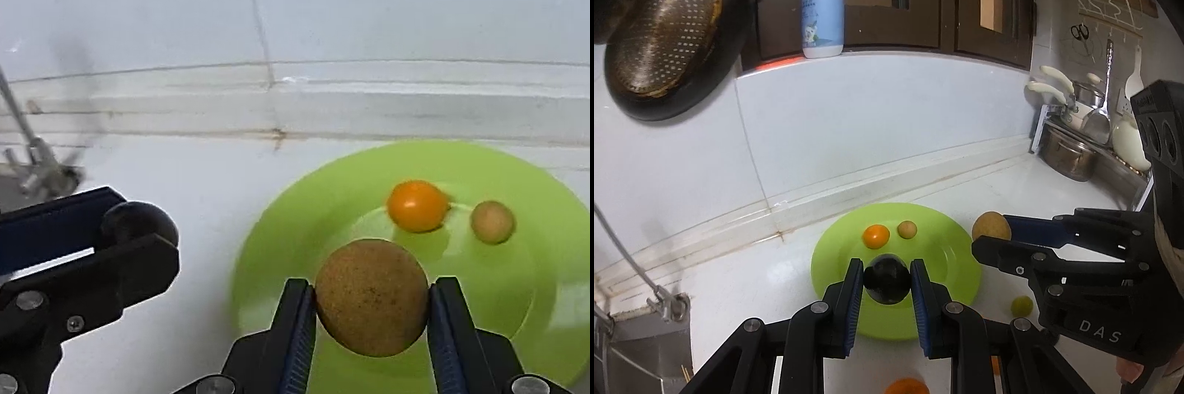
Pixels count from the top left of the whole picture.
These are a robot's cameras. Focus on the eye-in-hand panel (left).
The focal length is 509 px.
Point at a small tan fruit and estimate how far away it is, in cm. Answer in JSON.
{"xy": [493, 221], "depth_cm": 29.8}
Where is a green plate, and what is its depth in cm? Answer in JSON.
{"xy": [561, 315], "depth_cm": 24.9}
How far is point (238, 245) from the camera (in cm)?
33.9
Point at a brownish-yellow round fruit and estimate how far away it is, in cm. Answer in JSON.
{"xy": [372, 306], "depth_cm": 11.1}
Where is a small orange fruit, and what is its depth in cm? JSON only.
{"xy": [416, 206], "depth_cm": 30.9}
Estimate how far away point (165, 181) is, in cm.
40.4
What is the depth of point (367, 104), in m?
0.397
